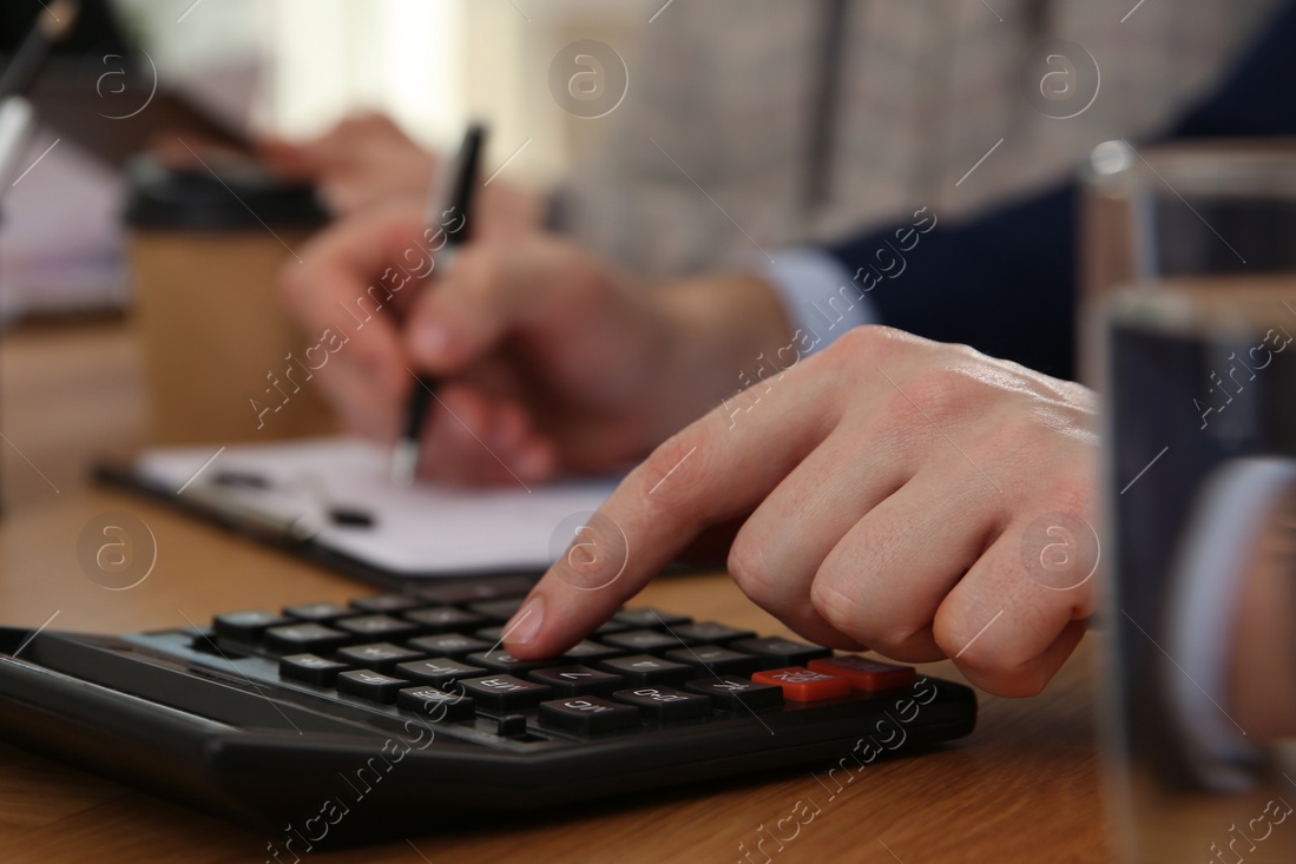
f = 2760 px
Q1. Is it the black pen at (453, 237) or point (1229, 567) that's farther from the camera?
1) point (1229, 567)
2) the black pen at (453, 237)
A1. 2

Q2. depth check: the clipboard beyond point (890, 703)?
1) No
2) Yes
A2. 2

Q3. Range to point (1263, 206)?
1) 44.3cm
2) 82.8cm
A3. 1

